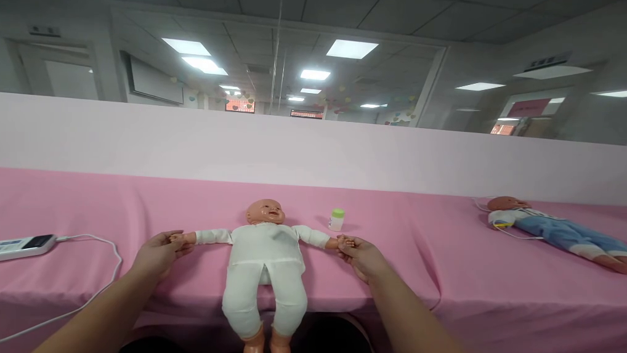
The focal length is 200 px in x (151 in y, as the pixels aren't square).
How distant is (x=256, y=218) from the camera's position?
0.550 meters

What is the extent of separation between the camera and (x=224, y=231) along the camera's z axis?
512 millimetres

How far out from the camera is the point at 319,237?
52.2 cm

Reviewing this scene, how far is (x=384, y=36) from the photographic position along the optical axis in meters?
2.137

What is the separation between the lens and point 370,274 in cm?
42.6

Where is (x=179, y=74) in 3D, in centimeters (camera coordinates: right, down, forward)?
(-260.3, -264.8, 346.0)

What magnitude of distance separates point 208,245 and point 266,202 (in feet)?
0.739

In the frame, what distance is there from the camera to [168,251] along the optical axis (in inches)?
14.57

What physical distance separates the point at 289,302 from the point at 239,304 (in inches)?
3.48

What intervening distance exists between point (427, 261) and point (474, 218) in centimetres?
61.9

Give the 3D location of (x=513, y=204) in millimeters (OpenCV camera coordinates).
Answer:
(965, 180, 1136)

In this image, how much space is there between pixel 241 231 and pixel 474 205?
1.292 m

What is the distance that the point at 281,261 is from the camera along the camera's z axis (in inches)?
15.74

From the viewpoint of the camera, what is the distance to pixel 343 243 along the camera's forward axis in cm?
51.7

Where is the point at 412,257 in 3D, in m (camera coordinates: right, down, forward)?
(0.264, 0.293, 0.589)

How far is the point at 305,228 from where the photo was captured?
55.5cm
